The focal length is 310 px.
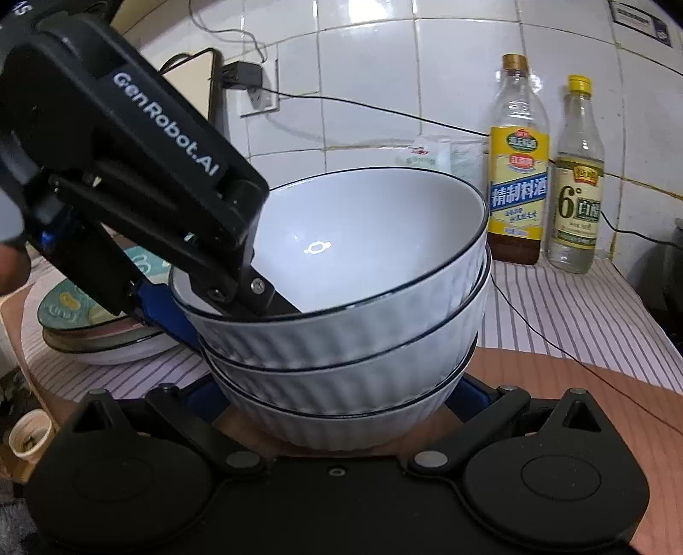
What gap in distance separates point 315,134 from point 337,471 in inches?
19.12

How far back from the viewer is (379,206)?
0.156 m

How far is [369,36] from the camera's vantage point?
13.79 inches

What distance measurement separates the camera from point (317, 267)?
0.543ft

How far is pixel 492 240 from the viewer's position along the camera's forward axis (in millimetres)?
336

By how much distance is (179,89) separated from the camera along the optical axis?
0.458 m

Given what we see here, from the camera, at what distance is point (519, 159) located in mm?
284

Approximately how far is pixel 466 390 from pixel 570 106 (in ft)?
1.391

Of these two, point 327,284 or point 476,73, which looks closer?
point 327,284

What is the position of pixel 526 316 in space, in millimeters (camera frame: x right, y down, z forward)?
(148, 17, 213)

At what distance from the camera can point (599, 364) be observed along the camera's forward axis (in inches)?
5.94

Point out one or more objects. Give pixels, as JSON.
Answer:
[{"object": "desk", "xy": [623, 405]}]

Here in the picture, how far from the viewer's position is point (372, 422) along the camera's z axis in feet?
0.280

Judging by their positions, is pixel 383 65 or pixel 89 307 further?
pixel 383 65

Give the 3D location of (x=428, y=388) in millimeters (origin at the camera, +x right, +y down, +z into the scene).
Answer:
(27, 27, 87)

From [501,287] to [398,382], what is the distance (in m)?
0.227

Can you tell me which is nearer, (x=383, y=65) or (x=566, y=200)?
(x=566, y=200)

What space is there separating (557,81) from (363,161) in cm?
32.4
